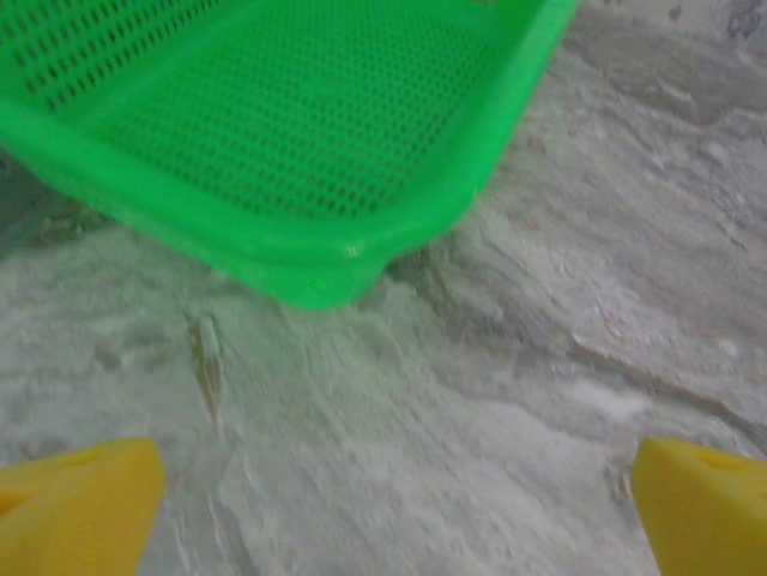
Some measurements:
What lateral offset separates the basket @ (x=296, y=143) from the gripper's fingertips?
Left by 0.060 meters
Along the direction of approach, how far does the basket @ (x=296, y=143) lie ahead of the tips?
0.226 meters
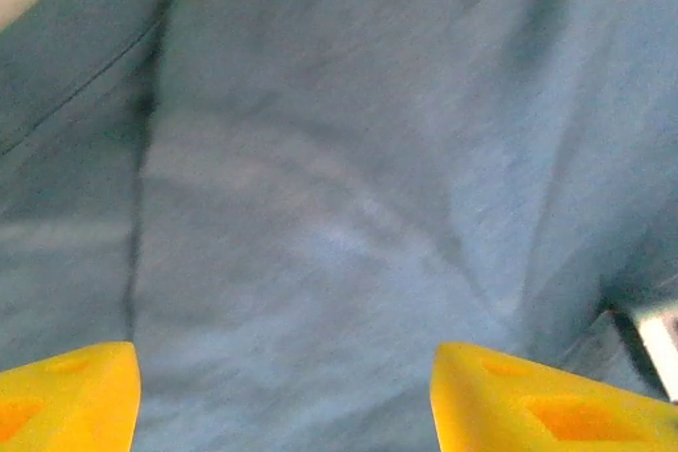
What lateral offset separates the cloth @ (x=416, y=139) from the gripper's fingertips?
Right by 0.044 meters
Along the direction of approach, how far does the cloth @ (x=416, y=139) lie ahead of the tips?
0.093 meters
